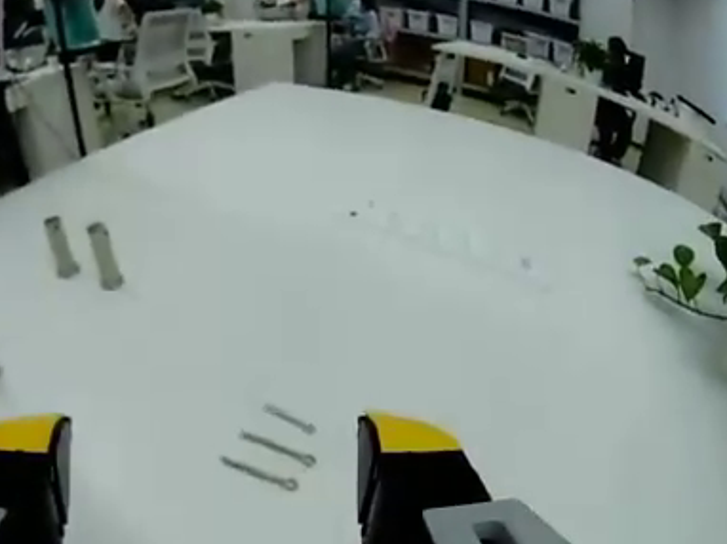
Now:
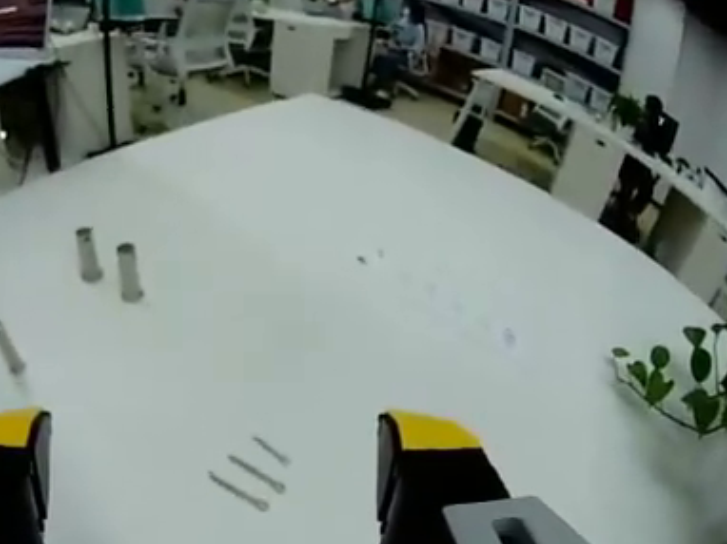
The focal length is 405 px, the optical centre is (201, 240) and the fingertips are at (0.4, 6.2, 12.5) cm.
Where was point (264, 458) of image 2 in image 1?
[284, 430]
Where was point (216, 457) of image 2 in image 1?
[226, 438]
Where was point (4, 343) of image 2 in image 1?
out of view
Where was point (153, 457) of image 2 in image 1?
[153, 447]
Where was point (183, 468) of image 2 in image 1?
[190, 455]
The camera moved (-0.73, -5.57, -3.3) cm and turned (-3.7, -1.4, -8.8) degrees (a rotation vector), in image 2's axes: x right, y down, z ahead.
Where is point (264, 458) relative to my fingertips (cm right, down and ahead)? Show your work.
In image 1: (284, 430)
Lens distortion: too large to triangulate
Depth by eye ~ 28.8 cm
Right of the camera ~ 5.0 cm
Down from the camera ~ 17.5 cm
Offset = (right, down, depth) - fingertips = (5.0, 17.5, 28.8) - (0.4, 6.2, 12.5) = (4.6, 11.3, 16.3) cm
If I closed now, would that point be between the fingertips? no
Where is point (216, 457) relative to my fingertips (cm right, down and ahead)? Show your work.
In image 1: (226, 438)
Lens distortion: too large to triangulate
Depth by eye ~ 28.9 cm
Right of the camera ~ 1.1 cm
Down from the camera ~ 17.3 cm
Offset = (right, down, depth) - fingertips = (1.1, 17.3, 28.9) - (0.4, 6.2, 12.5) = (0.7, 11.1, 16.4) cm
If I closed now, would that point be between the fingertips? no
